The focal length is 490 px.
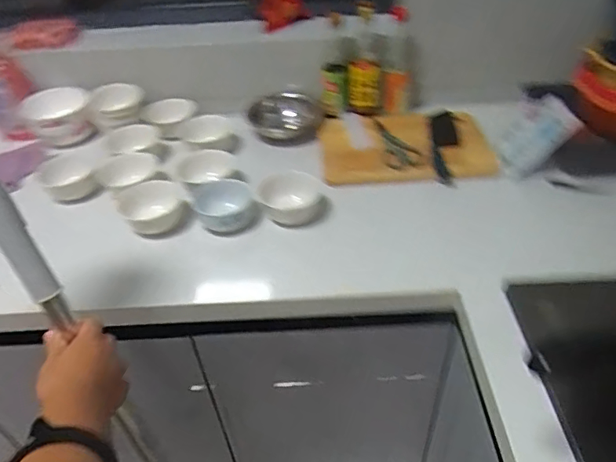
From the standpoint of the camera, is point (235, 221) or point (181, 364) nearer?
point (235, 221)

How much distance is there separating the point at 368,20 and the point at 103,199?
0.657 m

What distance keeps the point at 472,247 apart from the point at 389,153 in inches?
10.08

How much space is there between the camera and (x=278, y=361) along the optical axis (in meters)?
1.149

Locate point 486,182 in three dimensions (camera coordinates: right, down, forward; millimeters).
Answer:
(344, -93, 925)

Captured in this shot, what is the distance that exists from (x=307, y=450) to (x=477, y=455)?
15.51 inches

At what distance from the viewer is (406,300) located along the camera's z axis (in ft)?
2.454

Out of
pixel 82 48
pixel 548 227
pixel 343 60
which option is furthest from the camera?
pixel 82 48

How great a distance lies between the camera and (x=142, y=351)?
1.077 metres

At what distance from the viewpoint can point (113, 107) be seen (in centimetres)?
106.8

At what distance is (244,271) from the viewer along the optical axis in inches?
34.32

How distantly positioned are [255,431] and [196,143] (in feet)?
2.288

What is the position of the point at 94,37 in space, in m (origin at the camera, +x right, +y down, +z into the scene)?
(-0.505, -0.459, 1.159)

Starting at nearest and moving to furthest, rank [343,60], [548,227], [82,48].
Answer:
[548,227]
[343,60]
[82,48]

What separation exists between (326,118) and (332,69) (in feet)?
0.344

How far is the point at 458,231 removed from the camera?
2.914 feet

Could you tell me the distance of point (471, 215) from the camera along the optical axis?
2.940 ft

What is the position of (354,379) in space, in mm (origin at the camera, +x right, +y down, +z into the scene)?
(108, 344, 1131)

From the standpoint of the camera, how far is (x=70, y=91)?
107.4 cm

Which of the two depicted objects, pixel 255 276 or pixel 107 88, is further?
pixel 107 88

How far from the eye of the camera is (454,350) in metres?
1.024

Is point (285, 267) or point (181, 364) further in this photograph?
point (181, 364)

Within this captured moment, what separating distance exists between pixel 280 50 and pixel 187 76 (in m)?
0.235
